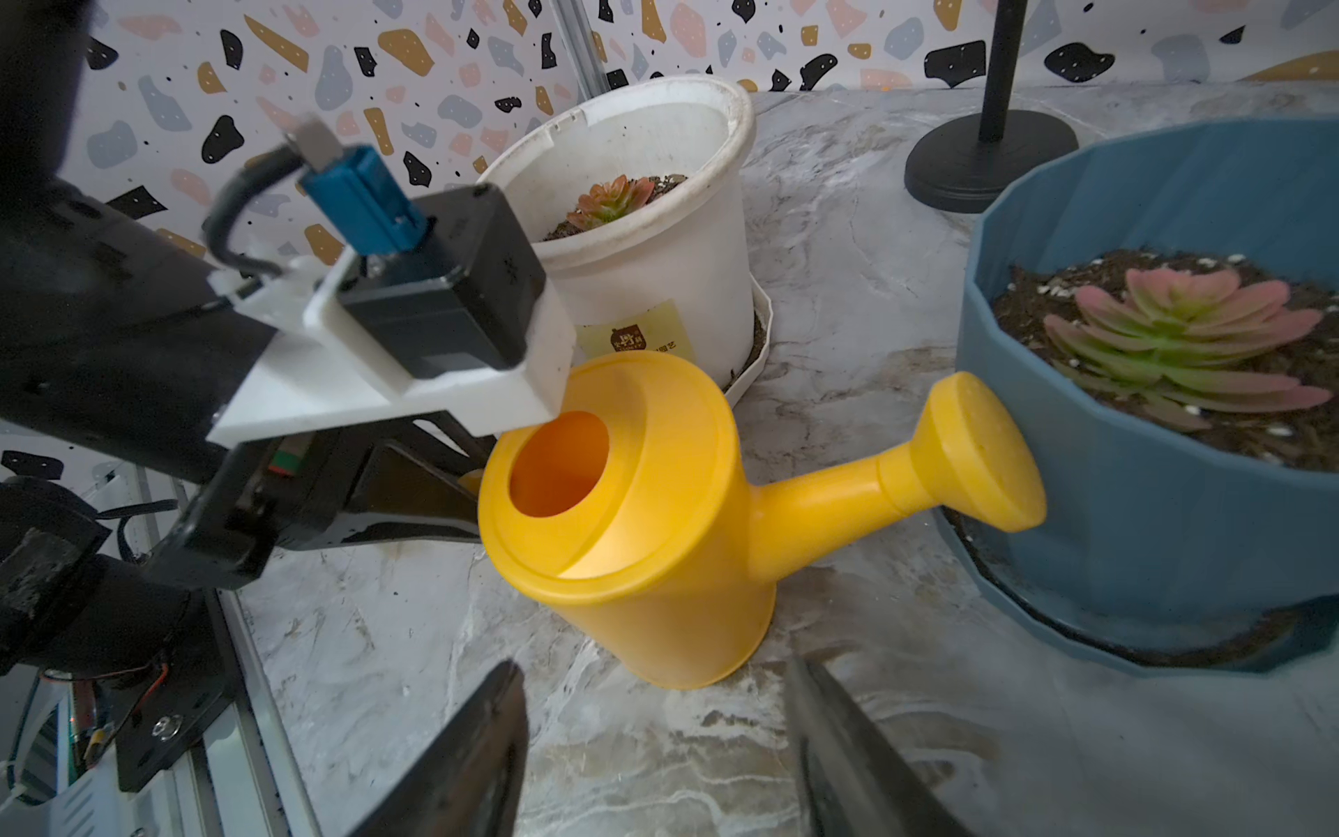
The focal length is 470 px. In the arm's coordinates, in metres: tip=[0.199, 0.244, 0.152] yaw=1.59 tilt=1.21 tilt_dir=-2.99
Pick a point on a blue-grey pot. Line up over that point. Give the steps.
Blue-grey pot: pixel (1129, 522)
Where the gripper would land: (765, 775)
Error right in the picture ~ 0.120 m
Error up in the picture ~ 0.042 m
Picture right, in the arm's axes = (cos(yaw), sin(yaw)) = (cos(1.59), sin(1.59)) = (-0.019, 1.000)
Picture up, in the arm's axes = (-sin(yaw), cos(yaw)) = (-1.000, -0.019)
Move = error right * picture right + error up * picture up = 0.120 * (-0.019, 1.000) + 0.042 * (-1.000, -0.019) = (-0.044, 0.119) m
New position = tip + move = (0.199, 0.244) + (-0.044, 0.119) = (0.155, 0.363) m
Distance to move = sqrt((-0.044)**2 + 0.119**2) = 0.127 m
Already lined up (within 0.02 m)? 0.127 >= 0.02, so no
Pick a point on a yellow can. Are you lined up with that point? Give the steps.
Yellow can: pixel (639, 544)
Where the gripper would land: (765, 775)
Error right in the picture ~ -0.014 m
Error up in the picture ~ 0.041 m
Picture right, in the arm's axes = (cos(yaw), sin(yaw)) = (cos(1.59), sin(1.59)) = (-0.019, 1.000)
Picture up, in the arm's axes = (-sin(yaw), cos(yaw)) = (-1.000, -0.019)
Move = error right * picture right + error up * picture up = -0.014 * (-0.019, 1.000) + 0.041 * (-1.000, -0.019) = (-0.041, -0.015) m
New position = tip + move = (0.199, 0.244) + (-0.041, -0.015) = (0.158, 0.229) m
Distance to move = sqrt((-0.041)**2 + (-0.015)**2) = 0.044 m
Lined up (within 0.02 m)? 0.044 >= 0.02, so no
